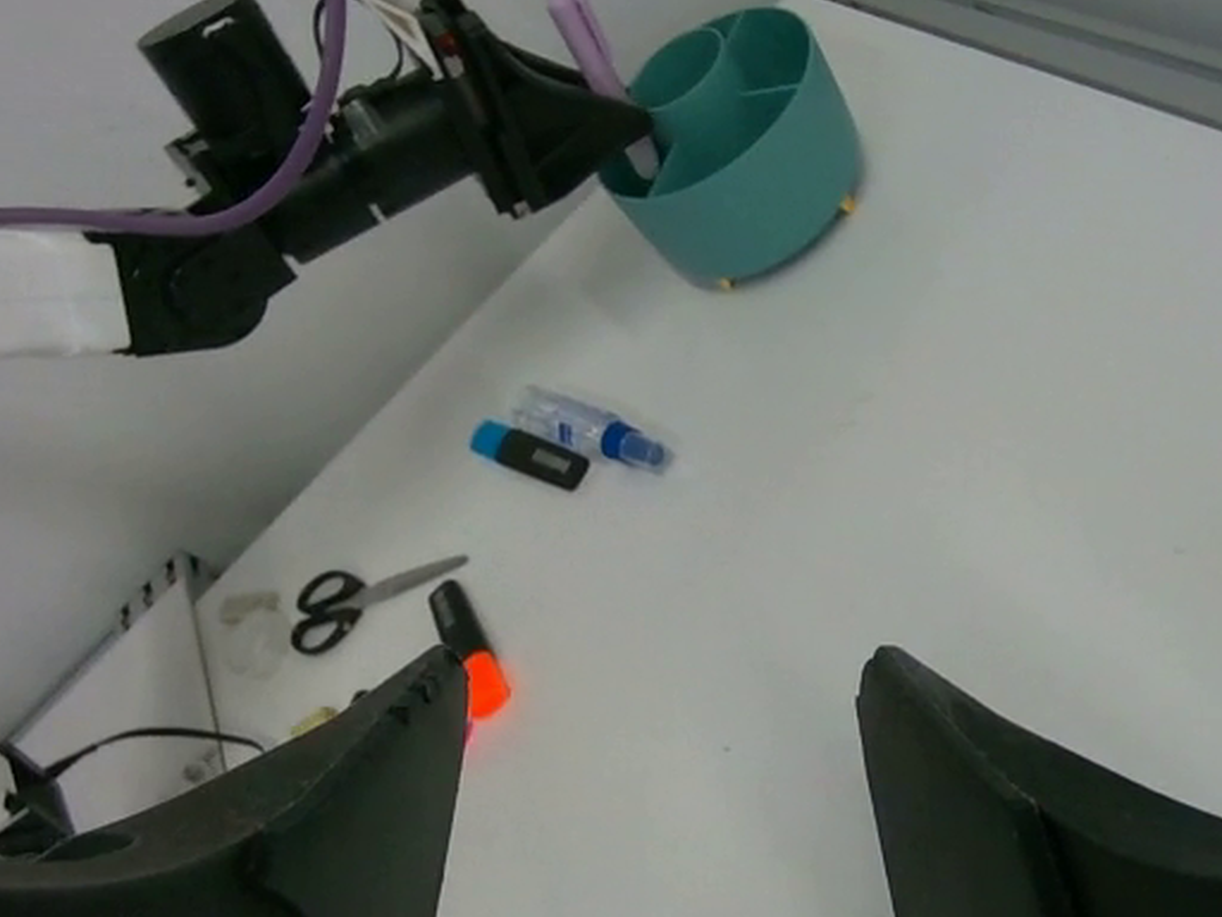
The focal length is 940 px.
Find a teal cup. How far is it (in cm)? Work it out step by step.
Pixel: (755, 139)
Opposite edges: (673, 39), (784, 262)
Span in pixels = sqrt((784 - 673)**2 + (262 - 39)**2) = 249 px
Physical span ~ 14.4 cm
Distance from the camera = focal length * physical span / span in pixels = 940 * 14.4 / 249 = 54.4 cm
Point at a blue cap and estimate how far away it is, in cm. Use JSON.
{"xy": [490, 433], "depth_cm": 64.1}
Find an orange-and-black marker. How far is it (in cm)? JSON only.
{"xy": [459, 629], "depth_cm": 57.3}
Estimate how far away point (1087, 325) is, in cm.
45.1
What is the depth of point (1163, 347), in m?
0.426
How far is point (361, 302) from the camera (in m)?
0.800
